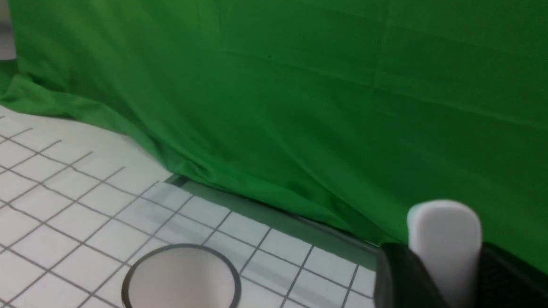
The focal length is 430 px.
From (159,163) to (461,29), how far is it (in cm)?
35.9

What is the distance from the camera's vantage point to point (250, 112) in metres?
0.48

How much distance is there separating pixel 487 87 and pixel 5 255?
0.44m

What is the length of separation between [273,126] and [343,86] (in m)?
0.09

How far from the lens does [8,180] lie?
1.520 ft

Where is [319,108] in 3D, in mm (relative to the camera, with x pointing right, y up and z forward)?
(48, 47, 443)

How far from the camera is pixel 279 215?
0.47m

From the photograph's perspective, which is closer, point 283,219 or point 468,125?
point 468,125

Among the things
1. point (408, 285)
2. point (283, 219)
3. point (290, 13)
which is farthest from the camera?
point (283, 219)

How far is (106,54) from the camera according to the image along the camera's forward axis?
1.808ft

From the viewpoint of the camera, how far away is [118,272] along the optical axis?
0.38 metres

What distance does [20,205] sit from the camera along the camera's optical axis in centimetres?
43.5

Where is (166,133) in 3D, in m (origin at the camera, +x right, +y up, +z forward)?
(-0.135, 0.026, 0.538)

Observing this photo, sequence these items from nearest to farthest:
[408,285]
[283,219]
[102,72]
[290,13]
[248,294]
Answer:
[408,285]
[248,294]
[290,13]
[283,219]
[102,72]

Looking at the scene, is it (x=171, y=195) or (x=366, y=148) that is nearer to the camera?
(x=366, y=148)

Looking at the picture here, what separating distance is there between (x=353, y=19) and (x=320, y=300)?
10.20 inches

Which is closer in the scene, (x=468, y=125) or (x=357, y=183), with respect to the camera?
(x=468, y=125)

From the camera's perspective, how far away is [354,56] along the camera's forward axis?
40.7 cm

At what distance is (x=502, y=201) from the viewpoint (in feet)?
1.28

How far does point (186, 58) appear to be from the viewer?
496 millimetres

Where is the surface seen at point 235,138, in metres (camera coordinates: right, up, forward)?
(-0.046, 0.018, 0.504)

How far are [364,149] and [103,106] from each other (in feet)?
1.17

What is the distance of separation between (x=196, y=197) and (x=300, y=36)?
0.21m
